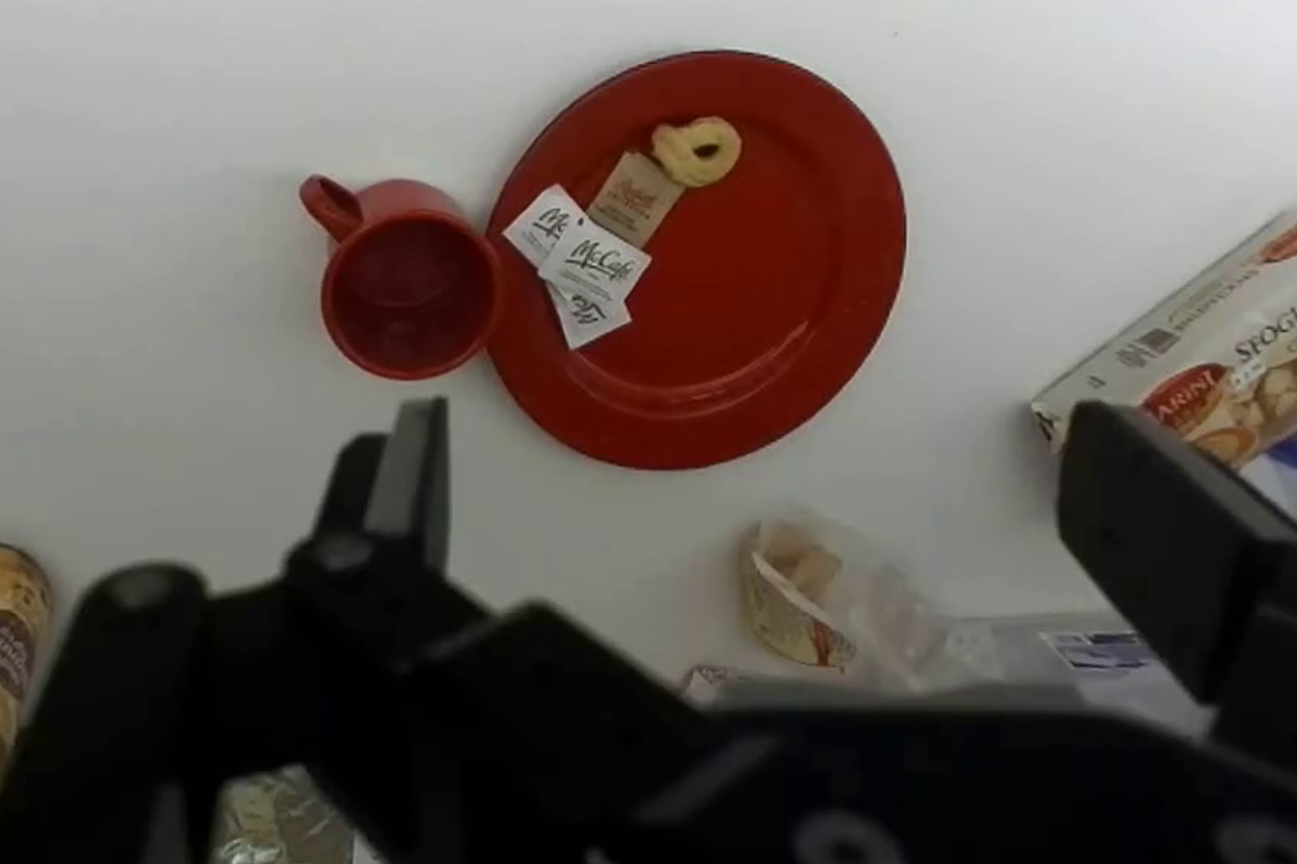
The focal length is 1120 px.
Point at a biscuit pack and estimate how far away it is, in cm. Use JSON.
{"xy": [1253, 329], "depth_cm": 66.7}
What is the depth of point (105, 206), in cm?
58.5
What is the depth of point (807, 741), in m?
0.088
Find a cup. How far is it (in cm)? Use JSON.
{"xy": [409, 296], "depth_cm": 60.5}
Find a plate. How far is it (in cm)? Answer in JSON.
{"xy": [784, 288], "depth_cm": 67.0}
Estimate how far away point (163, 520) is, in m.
0.656
